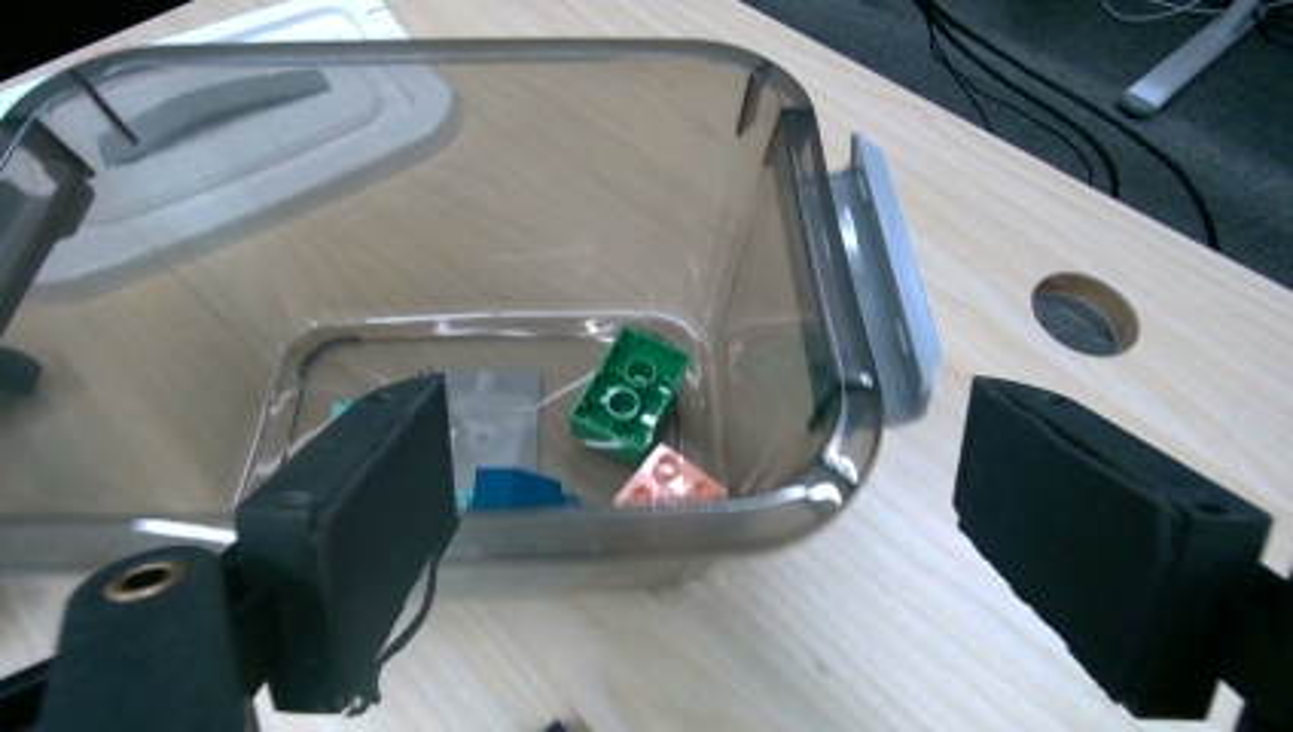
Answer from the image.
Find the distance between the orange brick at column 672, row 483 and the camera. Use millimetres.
From the viewpoint of this photo, the orange brick at column 672, row 483 is 246 mm away.
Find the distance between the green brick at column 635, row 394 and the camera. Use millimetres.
From the viewpoint of this photo, the green brick at column 635, row 394 is 270 mm away.
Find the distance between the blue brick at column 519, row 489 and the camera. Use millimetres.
From the viewpoint of this photo, the blue brick at column 519, row 489 is 237 mm away.
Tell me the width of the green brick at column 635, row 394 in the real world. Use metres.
Width-wise, the green brick at column 635, row 394 comes in at 0.034 m.
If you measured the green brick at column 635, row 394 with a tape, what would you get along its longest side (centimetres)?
The actual length of the green brick at column 635, row 394 is close to 5.3 cm.
